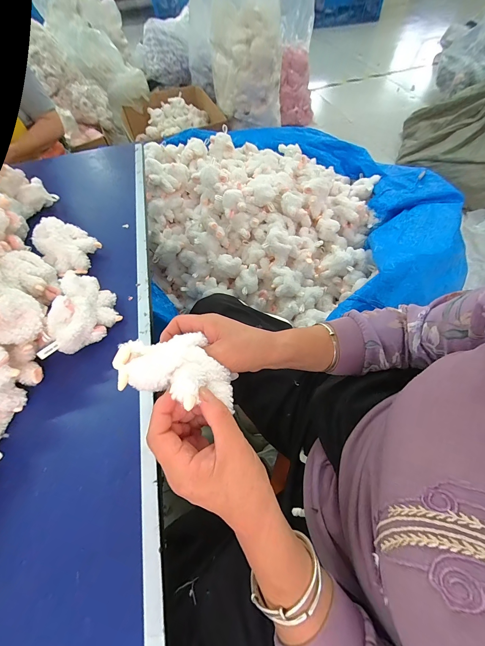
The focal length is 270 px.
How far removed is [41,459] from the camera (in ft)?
1.142

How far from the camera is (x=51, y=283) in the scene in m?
0.456

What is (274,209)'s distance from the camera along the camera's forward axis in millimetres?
861

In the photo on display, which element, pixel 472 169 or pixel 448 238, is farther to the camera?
pixel 472 169

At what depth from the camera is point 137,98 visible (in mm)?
1431

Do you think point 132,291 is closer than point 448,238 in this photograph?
Yes

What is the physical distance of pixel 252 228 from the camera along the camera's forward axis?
0.874 m

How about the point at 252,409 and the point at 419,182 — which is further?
the point at 419,182

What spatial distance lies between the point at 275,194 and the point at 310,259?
0.249 meters

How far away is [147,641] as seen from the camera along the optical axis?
9.97 inches

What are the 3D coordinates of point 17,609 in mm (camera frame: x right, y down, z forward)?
(-227, 289, 272)

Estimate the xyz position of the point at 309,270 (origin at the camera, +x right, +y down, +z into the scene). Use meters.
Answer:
(0.206, -0.164, 0.835)

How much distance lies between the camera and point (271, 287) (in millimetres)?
830

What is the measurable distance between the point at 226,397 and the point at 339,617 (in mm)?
206

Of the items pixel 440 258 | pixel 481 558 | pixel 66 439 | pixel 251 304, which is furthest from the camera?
pixel 251 304

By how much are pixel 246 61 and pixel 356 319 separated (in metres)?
1.223

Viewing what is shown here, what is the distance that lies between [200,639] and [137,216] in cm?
70.2

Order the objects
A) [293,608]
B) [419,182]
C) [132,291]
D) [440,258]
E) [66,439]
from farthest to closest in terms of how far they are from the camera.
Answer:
[419,182], [440,258], [132,291], [66,439], [293,608]

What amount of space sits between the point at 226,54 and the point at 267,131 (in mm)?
325

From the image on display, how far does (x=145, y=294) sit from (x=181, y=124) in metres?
1.390

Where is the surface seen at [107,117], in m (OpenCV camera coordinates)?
(-0.673, -1.024, 1.343)

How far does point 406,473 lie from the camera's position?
224 mm

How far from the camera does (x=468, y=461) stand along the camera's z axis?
0.631 feet
